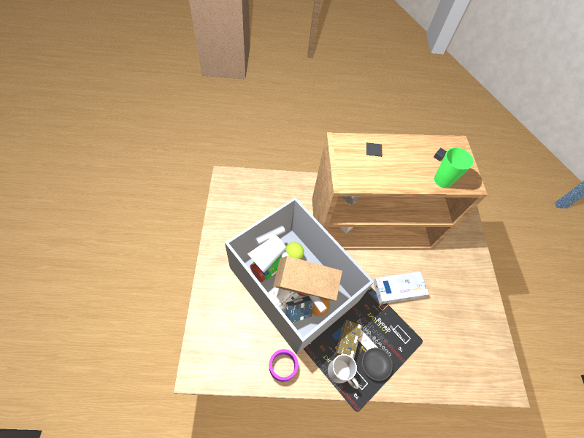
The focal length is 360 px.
Question: How far would I have to move to get from the box located at (299,309) to the cup located at (450,171) in a straight line? Report lengths in metres. A rough figure will do.
Answer: 0.6 m.

Question: From where this photo was taken, how far away is the bowl located at (377,363)? Report lengths in metres. A rough figure will do.
Answer: 1.2 m.

Question: How far does the box located at (299,309) lie from the point of view of this shot? Report lengths in metres. A rough figure will do.
Answer: 1.2 m.

Question: If I drew a straight line from the point at (313,203) to the bowl located at (377,363), how long would it be? Report lengths in metres. A rough figure will do.
Answer: 0.7 m.

Question: What depth would a depth sensor at the camera report for the point at (33,331)? Report lengths in metres. A rough figure will do.
Answer: 1.9 m.

